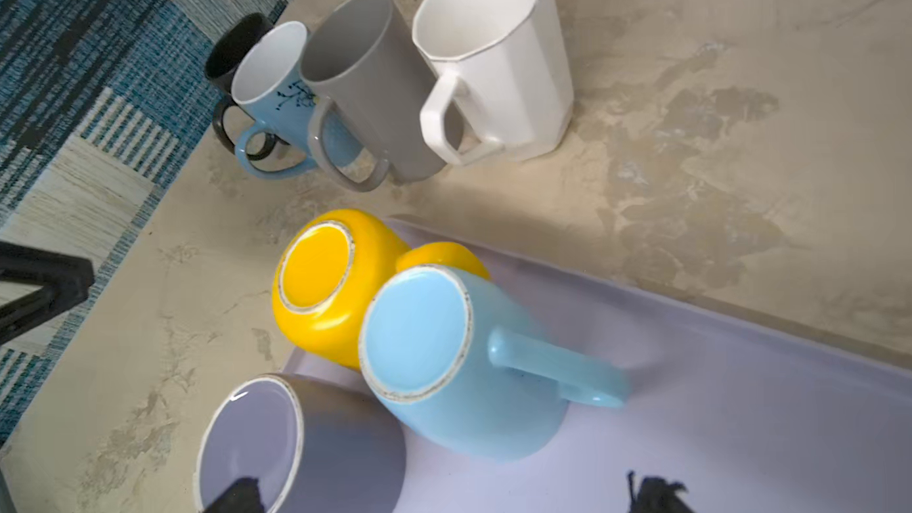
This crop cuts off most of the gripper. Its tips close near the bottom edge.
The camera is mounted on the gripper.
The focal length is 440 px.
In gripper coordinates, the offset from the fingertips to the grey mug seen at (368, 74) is 5 cm left, 6 cm up and 24 cm forward.
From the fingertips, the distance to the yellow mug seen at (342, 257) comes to 16 cm.
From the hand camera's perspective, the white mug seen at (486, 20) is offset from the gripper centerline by 9 cm up.
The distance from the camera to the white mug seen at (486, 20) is 29 cm.
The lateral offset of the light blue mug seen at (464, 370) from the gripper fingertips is 1 cm right.
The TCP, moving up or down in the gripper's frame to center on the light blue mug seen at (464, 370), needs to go 3 cm down.
